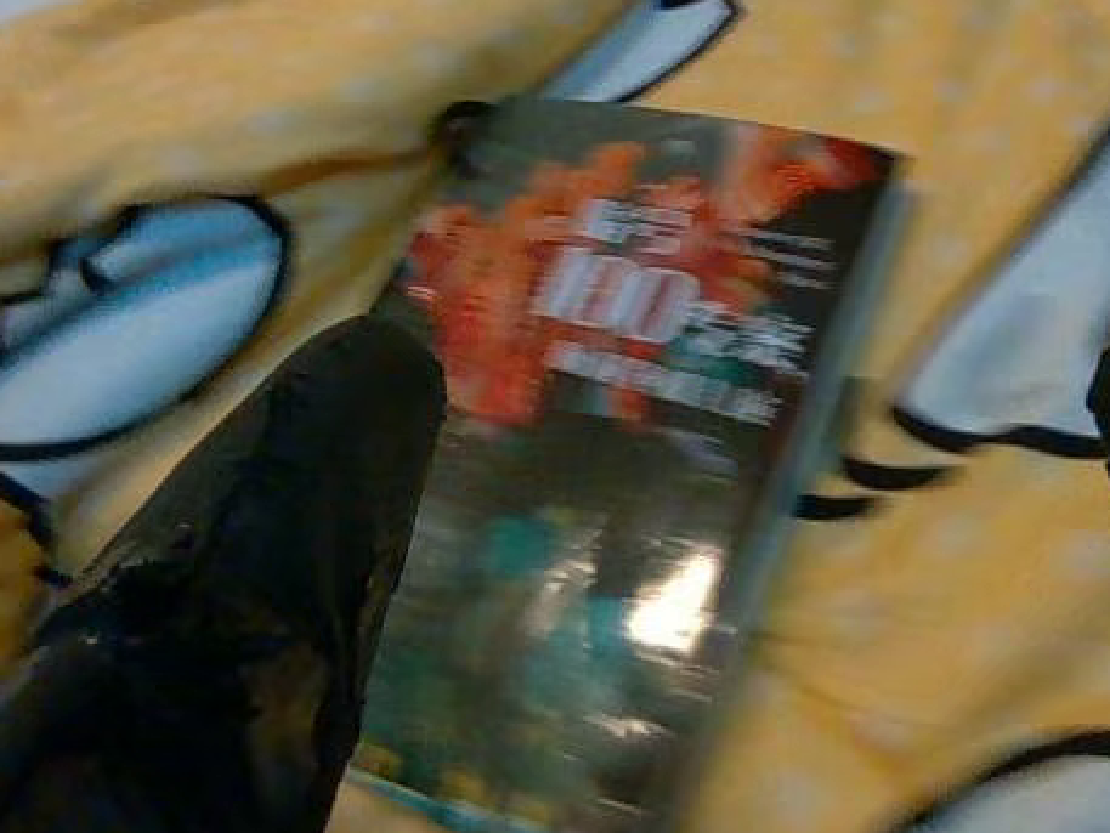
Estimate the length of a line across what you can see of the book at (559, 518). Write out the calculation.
True size ≈ 19.2 cm
Endpoints: (454, 828), (696, 117)
Size in the image = sqrt((696 - 454)^2 + (828 - 117)^2) = 751 px
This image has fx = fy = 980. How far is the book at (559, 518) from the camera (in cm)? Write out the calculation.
Distance from the camera = focal length * true size / size in the image = 980 * 19.2 / 751 = 25.1 cm
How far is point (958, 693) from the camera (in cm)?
19.7
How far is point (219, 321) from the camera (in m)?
0.271
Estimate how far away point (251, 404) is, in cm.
7.9
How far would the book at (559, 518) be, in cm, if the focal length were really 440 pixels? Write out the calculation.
Distance from the camera = focal length * true size / size in the image = 440 * 19.2 / 751 = 11.2 cm
